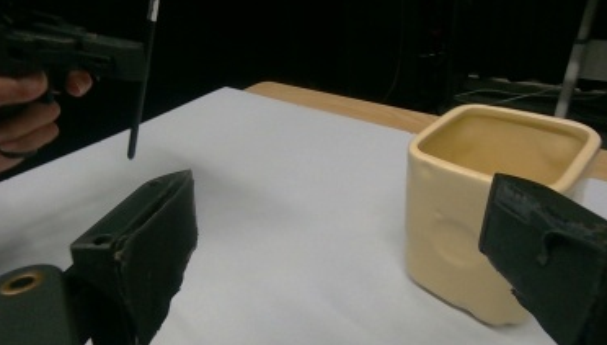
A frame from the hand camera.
The distance from the camera to the spot at (395, 313) minus the distance to the cup near (449, 218) comes out to 4 cm.
The spot at (487, 340) sits 22 cm from the camera.
The spot at (549, 108) appears at a camera distance of 170 cm.
In this photo, of the spot at (33, 89) and the spot at (196, 120), the one closer to the camera is the spot at (33, 89).
The range from the camera to the spot at (477, 0) is 191 cm.
In this image, the depth of the spot at (567, 7) is roughly 167 cm.
The Euclidean distance from the cup near (449, 218) to the spot at (487, 340) measures 9 cm.
